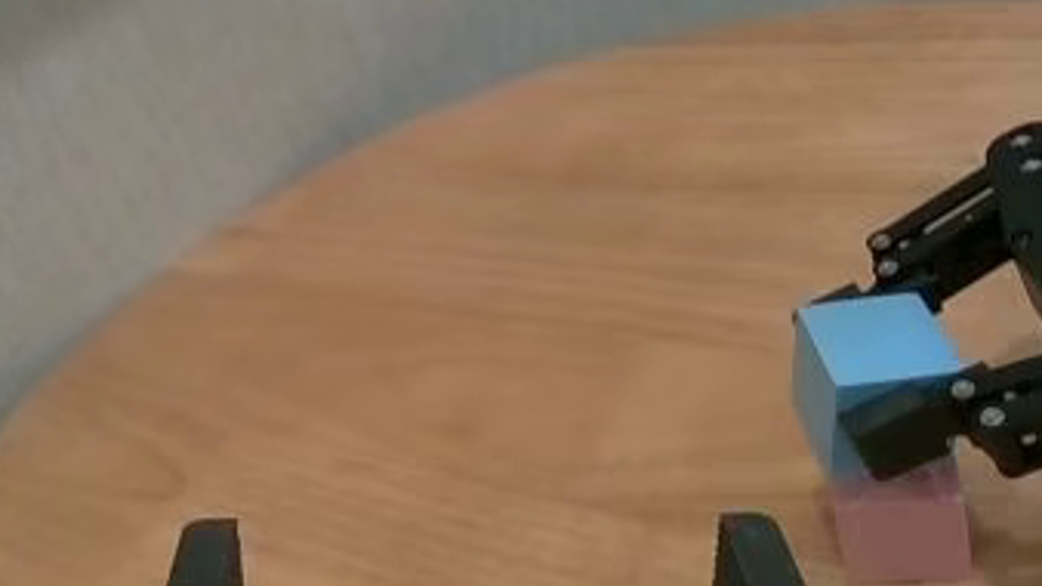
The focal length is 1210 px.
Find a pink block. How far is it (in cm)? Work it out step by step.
Position in the image: (904, 532)
Endpoints: (840, 539), (967, 517)
Size in the image = √((967 - 840)² + (539 - 517)²) = 129 px
True size ≈ 3.0 cm
Depth = focal length × true size / size in the image = 1210 × 3.0 / 129 = 28.1 cm
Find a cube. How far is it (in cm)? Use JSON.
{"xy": [858, 346], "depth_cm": 28.2}
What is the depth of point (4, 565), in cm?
42.3
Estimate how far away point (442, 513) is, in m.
0.378
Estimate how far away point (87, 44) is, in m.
0.508
